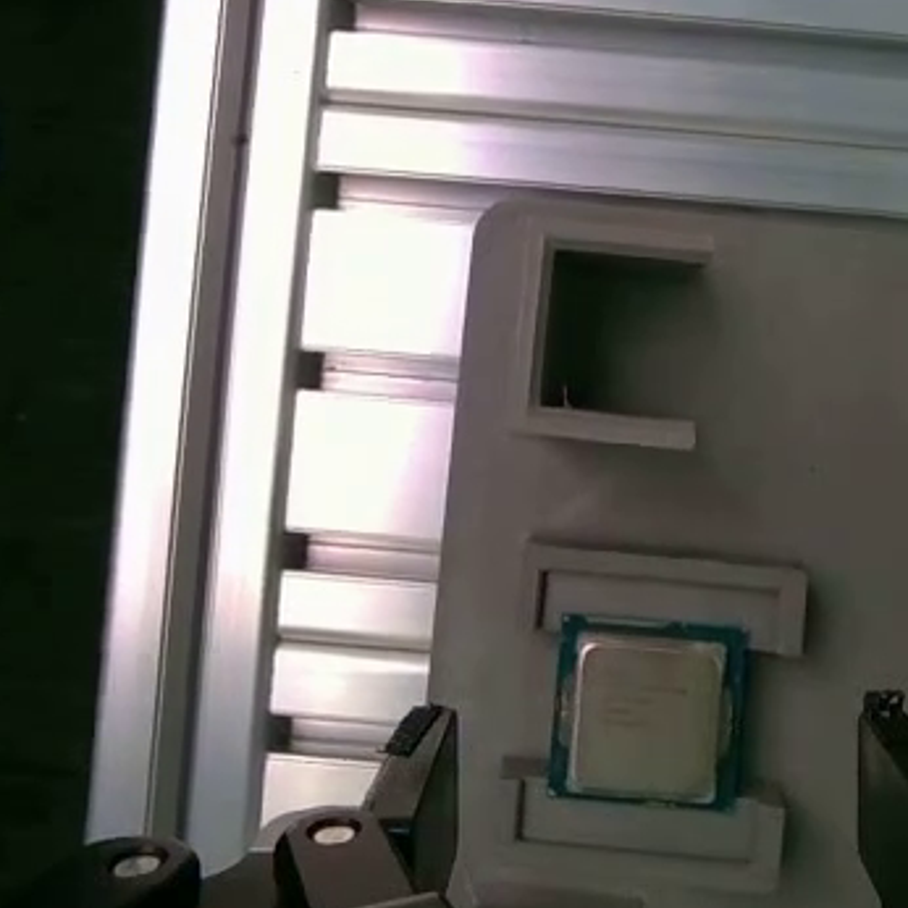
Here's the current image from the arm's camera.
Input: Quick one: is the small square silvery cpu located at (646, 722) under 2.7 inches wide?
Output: yes
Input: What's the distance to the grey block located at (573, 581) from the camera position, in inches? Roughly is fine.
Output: 8
